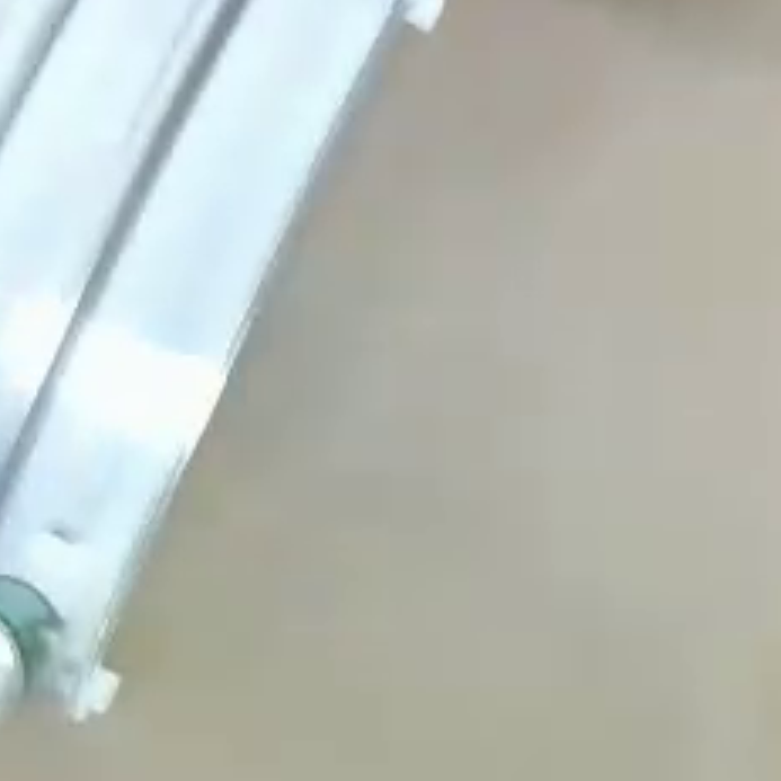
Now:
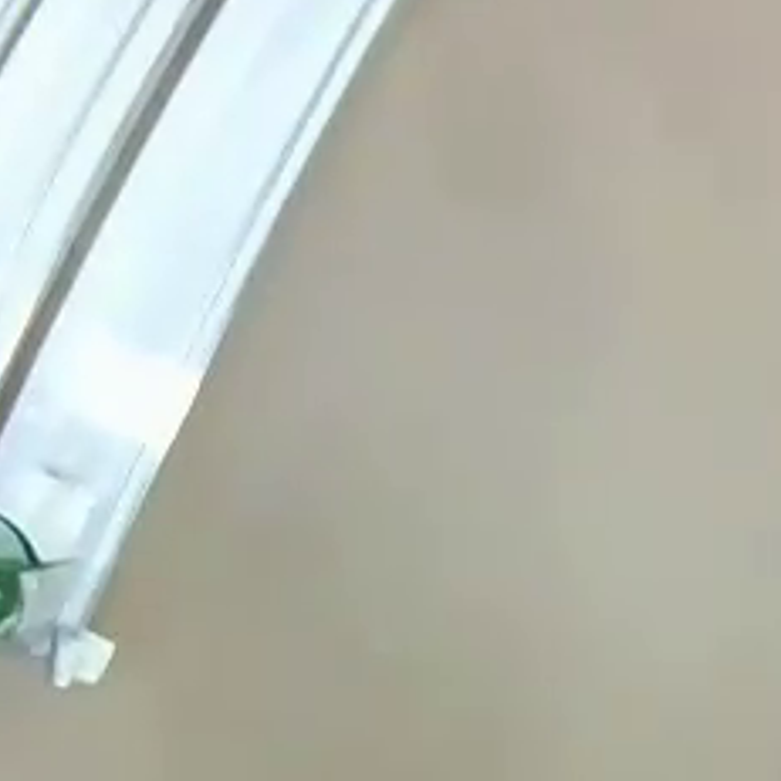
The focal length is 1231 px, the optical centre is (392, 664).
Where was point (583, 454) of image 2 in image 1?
[524, 502]
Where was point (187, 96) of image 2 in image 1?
[168, 186]
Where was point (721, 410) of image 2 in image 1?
[646, 459]
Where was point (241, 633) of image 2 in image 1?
[231, 664]
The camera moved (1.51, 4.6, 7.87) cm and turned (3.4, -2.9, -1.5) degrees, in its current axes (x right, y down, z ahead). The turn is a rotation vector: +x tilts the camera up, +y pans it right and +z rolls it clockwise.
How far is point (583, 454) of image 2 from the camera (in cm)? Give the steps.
Same point in image 1: (524, 502)
Lens distortion: small
Without the rotation = (524, 502) rotated by (-3.4, 2.9, 1.5) degrees = (590, 579)
Parallax in y = 579 - 454 = 125 px
Pixels from centre = 579 - 664 = -85 px
Depth = (focal length * move down - pixels from centre * move ahead) / parallax = (1231 * 4.6 - (-85) * 7.87) / 125 = (5662.6 - (-668.95)) / 125 = 6331.55 / 125 = 50.7 cm
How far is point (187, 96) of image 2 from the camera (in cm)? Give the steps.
Same point in image 1: (168, 186)
Lens distortion: too large to triangulate
Depth by eye: about 47.4 cm
